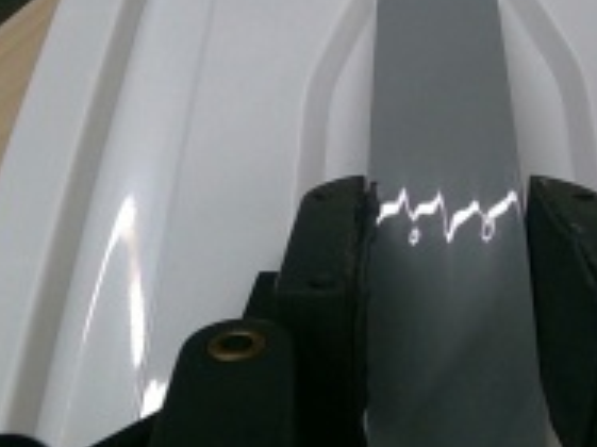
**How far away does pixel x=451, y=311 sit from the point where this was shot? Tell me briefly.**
9.6 cm.

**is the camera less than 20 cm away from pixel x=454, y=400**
Yep

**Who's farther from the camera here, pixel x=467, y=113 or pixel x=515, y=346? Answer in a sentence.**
Pixel x=467, y=113 is farther.

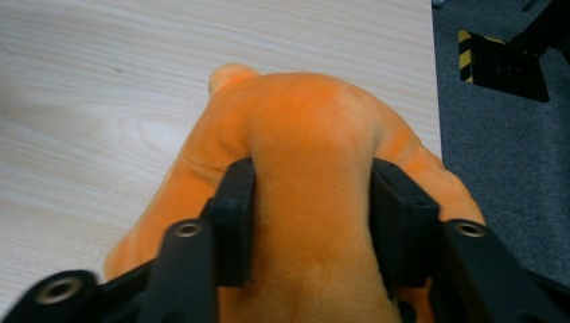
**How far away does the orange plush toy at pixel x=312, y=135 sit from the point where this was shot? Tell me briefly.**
8.8 cm.

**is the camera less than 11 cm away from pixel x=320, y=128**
Yep

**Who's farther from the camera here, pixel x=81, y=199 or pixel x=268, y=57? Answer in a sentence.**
Pixel x=268, y=57 is farther.

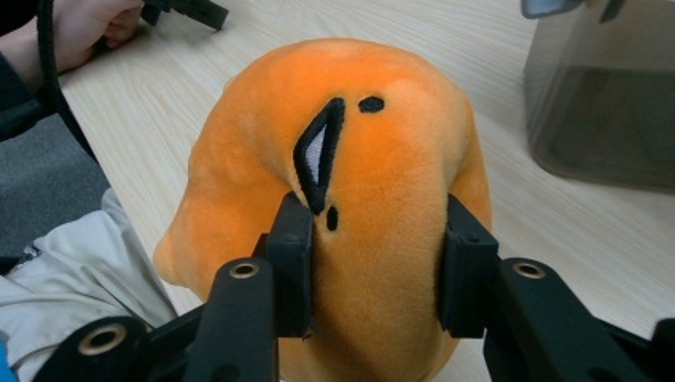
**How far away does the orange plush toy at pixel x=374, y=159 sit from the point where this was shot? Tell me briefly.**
7.7 cm.

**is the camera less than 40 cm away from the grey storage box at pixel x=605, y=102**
Yep

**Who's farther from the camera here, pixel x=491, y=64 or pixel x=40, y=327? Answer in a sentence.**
Pixel x=491, y=64 is farther.

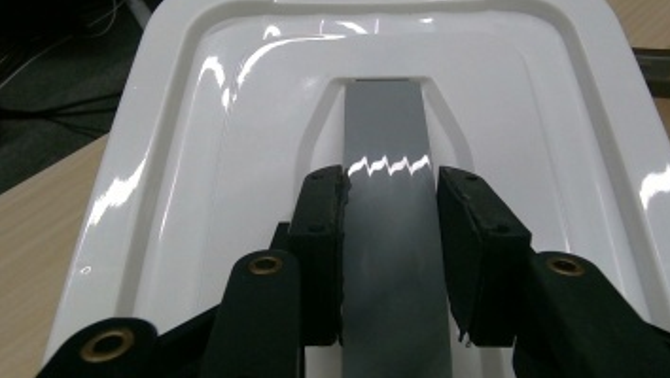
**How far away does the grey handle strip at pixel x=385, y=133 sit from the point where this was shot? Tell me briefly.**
12.7 cm.

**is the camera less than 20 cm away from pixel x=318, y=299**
Yep

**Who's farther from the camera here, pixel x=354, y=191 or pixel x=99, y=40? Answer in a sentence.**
Pixel x=99, y=40 is farther.

